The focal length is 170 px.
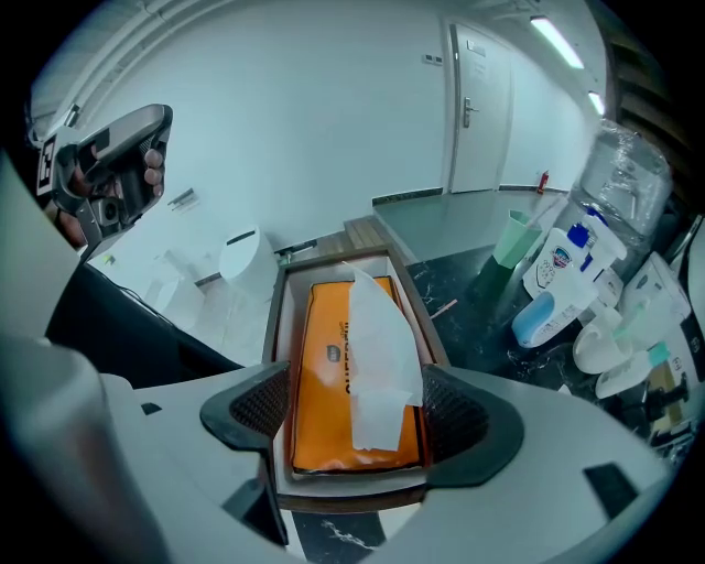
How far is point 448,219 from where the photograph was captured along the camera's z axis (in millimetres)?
1410

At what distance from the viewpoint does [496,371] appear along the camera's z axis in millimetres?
150

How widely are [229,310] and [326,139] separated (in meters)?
1.81

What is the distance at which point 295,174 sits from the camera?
4.201 ft

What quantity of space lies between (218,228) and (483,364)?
2076 millimetres

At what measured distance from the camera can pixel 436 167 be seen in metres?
1.49

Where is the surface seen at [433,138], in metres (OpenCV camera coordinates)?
(0.804, -1.461, 1.245)

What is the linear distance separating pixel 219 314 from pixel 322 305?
6.067 feet

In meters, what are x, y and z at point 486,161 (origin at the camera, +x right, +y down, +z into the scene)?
(1.632, -1.509, 1.426)

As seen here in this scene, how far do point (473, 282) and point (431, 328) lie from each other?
7.46 inches

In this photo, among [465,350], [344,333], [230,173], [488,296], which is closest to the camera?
[344,333]

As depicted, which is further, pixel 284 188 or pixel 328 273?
pixel 284 188

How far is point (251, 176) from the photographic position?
3.853 ft

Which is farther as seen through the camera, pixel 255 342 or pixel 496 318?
pixel 255 342

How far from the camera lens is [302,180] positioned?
4.367ft

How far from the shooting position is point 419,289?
242mm

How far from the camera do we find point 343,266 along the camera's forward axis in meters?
0.18
